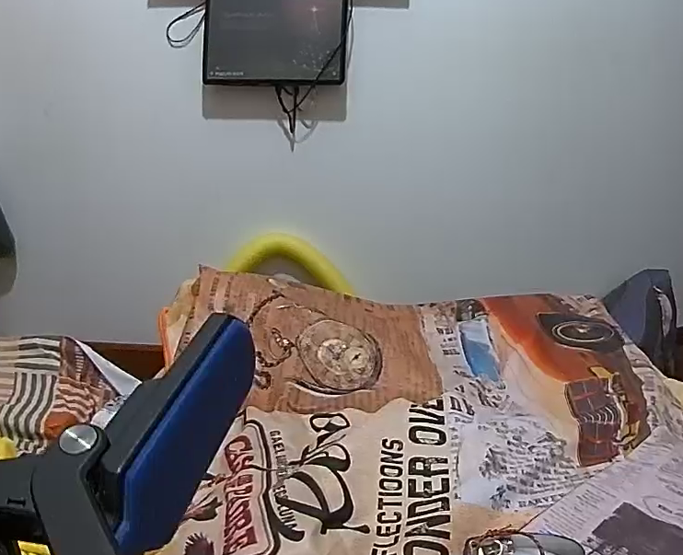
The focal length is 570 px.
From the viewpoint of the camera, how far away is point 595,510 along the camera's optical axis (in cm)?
48.2

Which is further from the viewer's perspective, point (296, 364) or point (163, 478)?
point (296, 364)

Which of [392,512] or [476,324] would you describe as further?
[476,324]

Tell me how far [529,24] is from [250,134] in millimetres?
888

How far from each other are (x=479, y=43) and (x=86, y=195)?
1272 mm

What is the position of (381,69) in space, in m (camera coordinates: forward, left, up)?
(1.523, -0.101, 0.583)

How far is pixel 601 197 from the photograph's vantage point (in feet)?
5.512

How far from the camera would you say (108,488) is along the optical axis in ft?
0.270

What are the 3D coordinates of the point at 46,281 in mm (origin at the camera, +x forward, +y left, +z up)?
(1677, 971, -61)

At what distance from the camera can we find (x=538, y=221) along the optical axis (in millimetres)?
1691

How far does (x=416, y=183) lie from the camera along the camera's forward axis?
5.361ft

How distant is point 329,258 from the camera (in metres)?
1.694

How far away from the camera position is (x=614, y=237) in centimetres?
172.9

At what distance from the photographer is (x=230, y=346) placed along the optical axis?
116mm

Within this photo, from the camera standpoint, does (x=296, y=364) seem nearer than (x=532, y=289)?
Yes

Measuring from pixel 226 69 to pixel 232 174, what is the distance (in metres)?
0.303

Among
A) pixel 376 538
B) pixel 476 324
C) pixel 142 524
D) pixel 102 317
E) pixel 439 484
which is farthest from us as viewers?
pixel 102 317

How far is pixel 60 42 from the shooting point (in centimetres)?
145.2

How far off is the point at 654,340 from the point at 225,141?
4.527 feet

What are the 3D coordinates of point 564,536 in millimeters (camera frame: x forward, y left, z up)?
(463, -187, -252)

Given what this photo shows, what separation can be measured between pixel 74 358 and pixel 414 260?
1034 millimetres

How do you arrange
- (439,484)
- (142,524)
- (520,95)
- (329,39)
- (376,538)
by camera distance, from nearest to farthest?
(142,524), (376,538), (439,484), (329,39), (520,95)

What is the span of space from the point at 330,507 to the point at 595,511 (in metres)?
0.249
